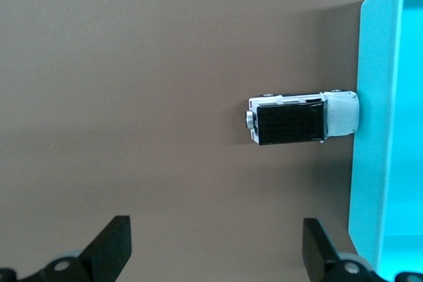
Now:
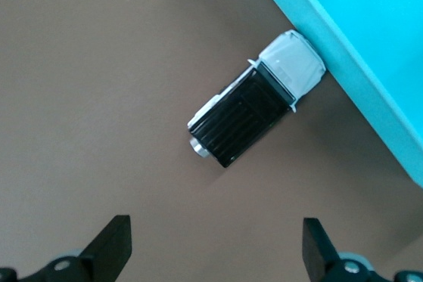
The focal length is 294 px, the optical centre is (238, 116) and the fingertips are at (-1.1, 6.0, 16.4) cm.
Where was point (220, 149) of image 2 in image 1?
[266, 131]
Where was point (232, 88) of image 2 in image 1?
[299, 101]
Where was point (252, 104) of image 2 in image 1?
[305, 121]
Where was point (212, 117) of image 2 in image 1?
[276, 110]
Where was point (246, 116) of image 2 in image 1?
[296, 124]
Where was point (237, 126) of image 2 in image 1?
[286, 126]
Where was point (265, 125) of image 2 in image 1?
[302, 138]
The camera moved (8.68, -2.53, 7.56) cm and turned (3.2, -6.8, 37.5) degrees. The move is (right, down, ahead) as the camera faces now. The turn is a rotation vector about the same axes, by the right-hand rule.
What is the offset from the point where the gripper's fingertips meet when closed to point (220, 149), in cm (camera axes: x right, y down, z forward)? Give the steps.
Same point in image 1: (266, 131)
Lens distortion: small
Corrected for the turn = (266, 131) rotated by (-3.2, 6.8, -37.5) degrees = (308, 115)
Disparity in x = 308 - 220 = 88 px
Pixels from centre = 308 - 238 = 70 px
Depth = (focal length * move right - pixels from centre * move ahead) / disparity = (294 * 8.68 - 70 * 7.56) / 88 = (2551.92 - 529.2) / 88 = 2022.72 / 88 = 23.0 cm
Right of the camera = (x - centre x) * depth / focal length = (220 - 238) * 23.0 / 294 = -1.4 cm
Down from the camera = (y - centre y) * depth / focal length = (149 - 116) * 23.0 / 294 = 2.6 cm
From the fingertips = (right, down, depth) - fingertips = (-1.4, 2.6, 23.0) - (-1.1, 6.0, 16.4) = (-0.3, -3.4, 6.6) cm
Would the fingertips close on that exact spot? no
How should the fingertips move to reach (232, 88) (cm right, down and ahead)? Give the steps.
Same point in image 1: (299, 101)
Lens distortion: small
Corrected for the turn = (299, 101) rotated by (-3.2, 6.8, -37.5) degrees = (316, 70)
Disparity in x = 316 - 232 = 84 px
Pixels from centre = 316 - 238 = 78 px
Depth = (focal length * move right - pixels from centre * move ahead) / disparity = (294 * 8.68 - 78 * 7.56) / 84 = (2551.92 - 589.68) / 84 = 1962.24 / 84 = 23.4 cm
Right of the camera = (x - centre x) * depth / focal length = (232 - 238) * 23.4 / 294 = -0.5 cm
Down from the camera = (y - centre y) * depth / focal length = (88 - 116) * 23.4 / 294 = -2.2 cm
From the fingertips = (right, down, depth) - fingertips = (-0.5, -2.2, 23.4) - (-1.1, 6.0, 16.4) = (0.6, -8.2, 7.0) cm
Would the fingertips close on that exact spot? no
